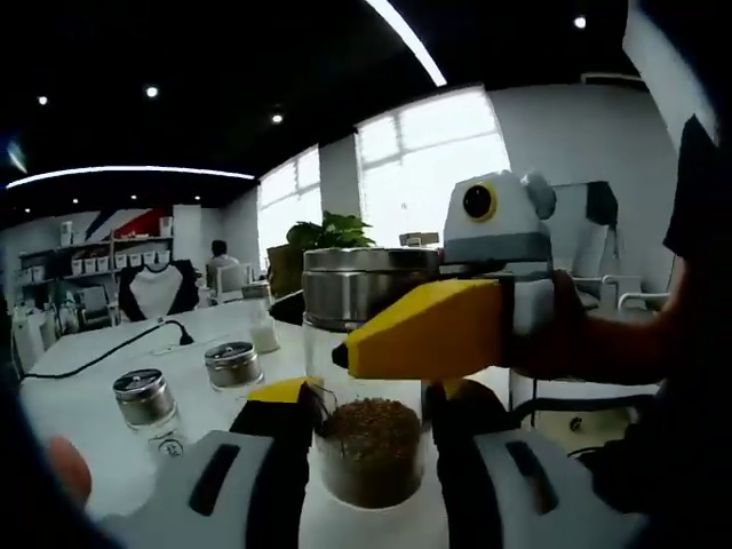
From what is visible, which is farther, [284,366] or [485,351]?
[284,366]

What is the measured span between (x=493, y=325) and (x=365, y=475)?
0.279ft

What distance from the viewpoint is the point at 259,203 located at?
3.944 m

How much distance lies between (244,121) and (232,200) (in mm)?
2438

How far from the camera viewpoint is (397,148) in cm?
248.8

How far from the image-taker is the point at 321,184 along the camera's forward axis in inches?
120.23

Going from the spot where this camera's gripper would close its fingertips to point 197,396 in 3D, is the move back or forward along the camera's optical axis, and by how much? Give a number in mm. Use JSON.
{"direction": "forward", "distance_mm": 86}

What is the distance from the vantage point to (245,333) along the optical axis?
508 mm

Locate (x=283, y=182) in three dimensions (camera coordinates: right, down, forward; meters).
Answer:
(-1.513, -1.525, 3.595)

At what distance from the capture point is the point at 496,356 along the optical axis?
67mm

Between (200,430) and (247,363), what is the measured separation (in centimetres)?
11.7

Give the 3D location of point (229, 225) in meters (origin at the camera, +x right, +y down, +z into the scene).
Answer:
(-3.203, -1.069, 4.561)

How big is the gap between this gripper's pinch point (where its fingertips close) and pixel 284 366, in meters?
0.251

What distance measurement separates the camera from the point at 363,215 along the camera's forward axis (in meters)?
2.776

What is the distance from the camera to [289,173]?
3.490 metres

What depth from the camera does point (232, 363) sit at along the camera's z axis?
5.43 inches

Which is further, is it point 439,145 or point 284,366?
point 439,145

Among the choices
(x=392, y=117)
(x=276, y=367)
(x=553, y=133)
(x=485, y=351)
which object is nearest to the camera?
(x=485, y=351)

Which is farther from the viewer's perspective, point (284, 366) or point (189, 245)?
point (189, 245)

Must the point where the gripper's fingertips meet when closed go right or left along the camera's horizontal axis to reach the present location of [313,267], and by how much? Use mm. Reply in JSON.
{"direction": "left", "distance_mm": 19}

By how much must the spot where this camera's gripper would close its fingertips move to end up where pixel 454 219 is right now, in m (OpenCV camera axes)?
(0.059, -0.089, 0.036)

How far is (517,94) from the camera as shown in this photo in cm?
160.5

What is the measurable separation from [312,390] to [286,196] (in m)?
3.973

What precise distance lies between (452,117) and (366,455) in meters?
2.805

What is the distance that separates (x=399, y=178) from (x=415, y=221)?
52.3 cm

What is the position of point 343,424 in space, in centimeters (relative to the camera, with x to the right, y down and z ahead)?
(-1.2, 6.0, 8.1)

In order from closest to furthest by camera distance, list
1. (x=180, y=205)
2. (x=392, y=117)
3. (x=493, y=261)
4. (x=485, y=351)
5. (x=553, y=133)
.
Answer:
1. (x=485, y=351)
2. (x=493, y=261)
3. (x=553, y=133)
4. (x=392, y=117)
5. (x=180, y=205)
